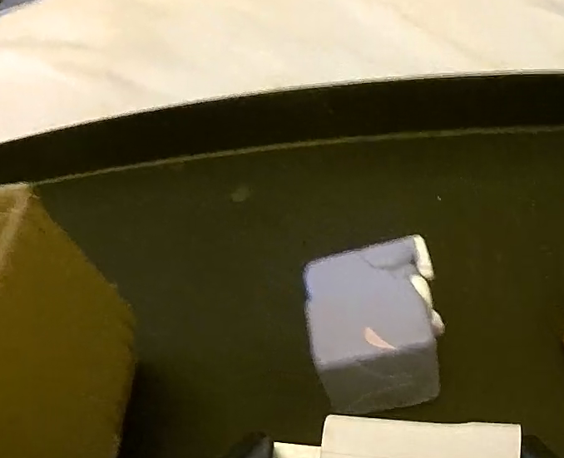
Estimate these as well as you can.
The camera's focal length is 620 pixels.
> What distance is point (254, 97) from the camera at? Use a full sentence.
From the viewpoint of this photo, point (254, 97) is 292 millimeters away.
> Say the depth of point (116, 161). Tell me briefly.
The depth at point (116, 161) is 328 millimeters.
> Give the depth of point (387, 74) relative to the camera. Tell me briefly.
Point (387, 74) is at a depth of 322 millimeters.
